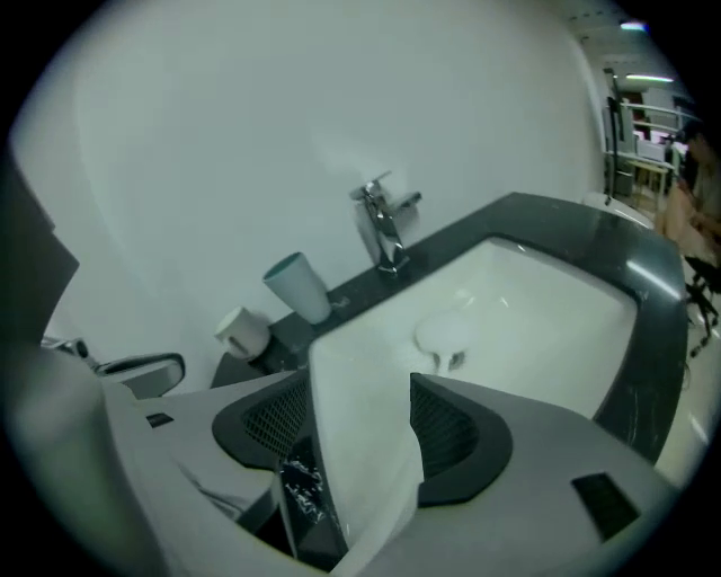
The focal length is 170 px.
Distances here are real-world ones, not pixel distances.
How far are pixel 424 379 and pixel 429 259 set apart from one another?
0.305 meters

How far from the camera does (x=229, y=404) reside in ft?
0.171

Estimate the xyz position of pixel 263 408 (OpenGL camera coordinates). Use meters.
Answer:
(-0.043, -0.053, -0.059)

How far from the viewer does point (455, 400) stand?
0.063 metres

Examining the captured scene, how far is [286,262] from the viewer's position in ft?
1.114

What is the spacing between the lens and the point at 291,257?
33.9 centimetres

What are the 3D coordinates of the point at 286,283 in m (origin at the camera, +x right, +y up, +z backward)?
(-0.134, 0.006, -0.293)

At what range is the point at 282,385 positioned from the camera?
7.7 cm

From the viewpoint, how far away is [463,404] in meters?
0.059

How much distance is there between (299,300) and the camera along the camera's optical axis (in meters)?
0.312

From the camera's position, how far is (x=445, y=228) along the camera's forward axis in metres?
0.425

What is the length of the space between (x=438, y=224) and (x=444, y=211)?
1.60 inches

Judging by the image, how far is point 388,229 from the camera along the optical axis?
0.338 metres

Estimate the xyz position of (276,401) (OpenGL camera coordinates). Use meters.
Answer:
(-0.041, -0.056, -0.068)
